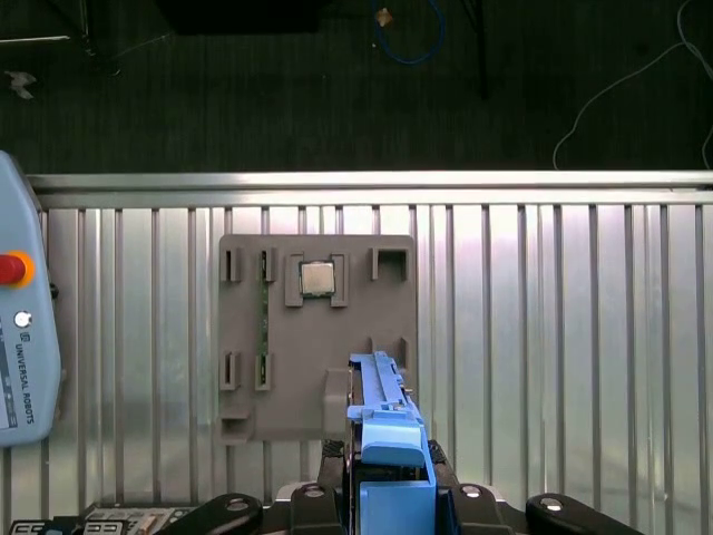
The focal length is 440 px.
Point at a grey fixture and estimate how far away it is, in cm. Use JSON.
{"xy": [318, 369], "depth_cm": 46.5}
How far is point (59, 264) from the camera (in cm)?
46.9
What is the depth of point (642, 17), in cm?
134.4
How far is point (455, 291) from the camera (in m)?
0.477
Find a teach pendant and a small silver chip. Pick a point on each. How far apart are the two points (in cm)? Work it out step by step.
Teach pendant: at (22, 336), depth ≈ 42.8 cm
Small silver chip: at (320, 280), depth ≈ 45.4 cm
Gap in the image plane ≈ 29.6 cm
Depth gap = 45.4 - 42.8 = 2.6 cm
Distance = sqrt(gap in the image plane^2 + depth gap^2) = sqrt(29.6^2 + 2.6^2) = 29.7 cm
